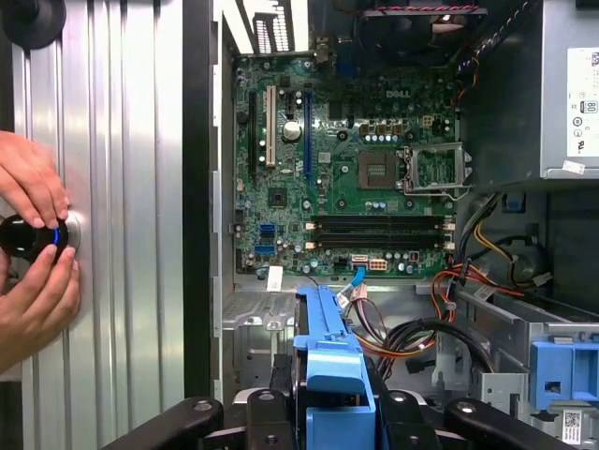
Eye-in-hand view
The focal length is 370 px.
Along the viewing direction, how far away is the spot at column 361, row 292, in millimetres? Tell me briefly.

Its depth is about 414 mm.

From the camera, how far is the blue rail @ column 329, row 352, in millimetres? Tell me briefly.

Somewhere near 126 mm.

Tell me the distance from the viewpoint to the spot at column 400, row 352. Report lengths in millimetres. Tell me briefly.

362 mm, roughly.

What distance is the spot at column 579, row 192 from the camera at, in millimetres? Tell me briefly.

The camera is 362 mm from the spot at column 579, row 192.

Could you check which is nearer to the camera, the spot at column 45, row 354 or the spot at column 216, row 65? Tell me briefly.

The spot at column 216, row 65 is nearer the lens.

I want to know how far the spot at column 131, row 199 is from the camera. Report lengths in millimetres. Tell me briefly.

439 mm from the camera.

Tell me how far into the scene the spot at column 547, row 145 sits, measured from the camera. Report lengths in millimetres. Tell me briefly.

266 mm, roughly.

